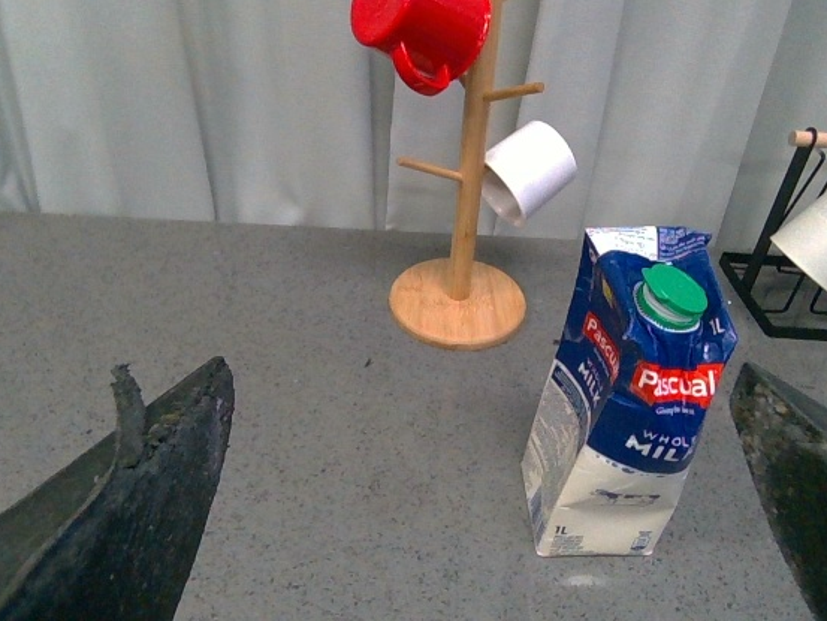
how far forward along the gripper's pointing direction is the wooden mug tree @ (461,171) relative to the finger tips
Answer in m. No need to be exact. 0.39 meters
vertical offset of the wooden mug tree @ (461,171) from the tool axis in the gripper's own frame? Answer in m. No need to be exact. 0.11 meters down
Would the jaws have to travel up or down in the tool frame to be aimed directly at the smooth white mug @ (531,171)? down
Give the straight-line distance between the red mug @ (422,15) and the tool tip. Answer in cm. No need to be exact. 33 centimeters
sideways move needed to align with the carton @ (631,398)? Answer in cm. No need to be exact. 9 centimeters right
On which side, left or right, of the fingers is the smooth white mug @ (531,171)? right
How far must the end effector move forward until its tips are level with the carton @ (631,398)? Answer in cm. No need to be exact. 13 centimeters
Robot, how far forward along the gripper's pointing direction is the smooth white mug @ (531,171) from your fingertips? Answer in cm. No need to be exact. 39 centimeters
